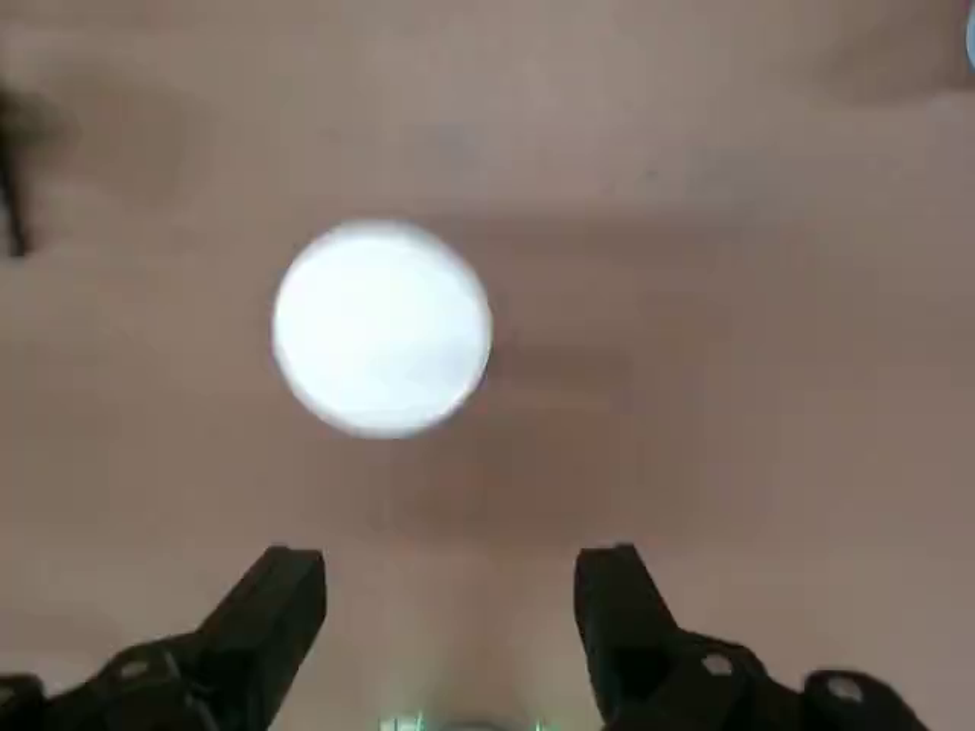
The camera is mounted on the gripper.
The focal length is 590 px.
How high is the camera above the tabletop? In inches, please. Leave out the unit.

18.7

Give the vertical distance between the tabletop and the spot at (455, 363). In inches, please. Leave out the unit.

1.5

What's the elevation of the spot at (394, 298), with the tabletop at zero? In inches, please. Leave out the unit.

2.2

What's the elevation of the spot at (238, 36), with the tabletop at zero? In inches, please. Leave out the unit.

0.0

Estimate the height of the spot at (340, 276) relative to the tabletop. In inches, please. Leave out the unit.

2.2

